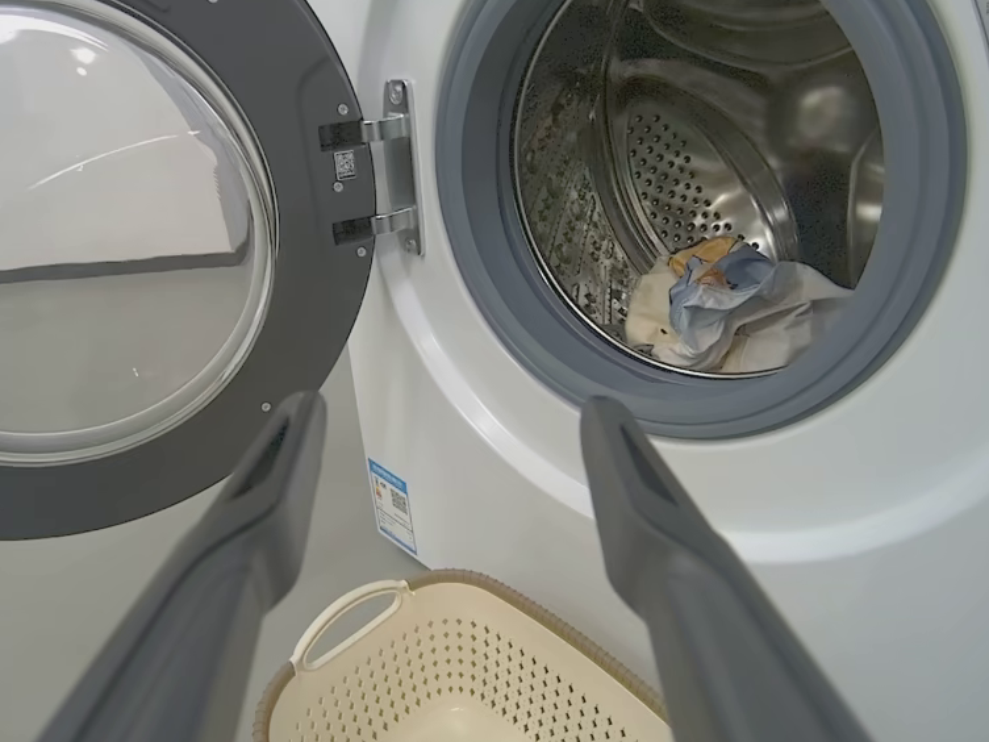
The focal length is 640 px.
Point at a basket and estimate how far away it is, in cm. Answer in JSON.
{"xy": [407, 675], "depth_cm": 53.4}
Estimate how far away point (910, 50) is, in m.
0.26
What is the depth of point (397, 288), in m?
0.56
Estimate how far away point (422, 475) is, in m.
0.63
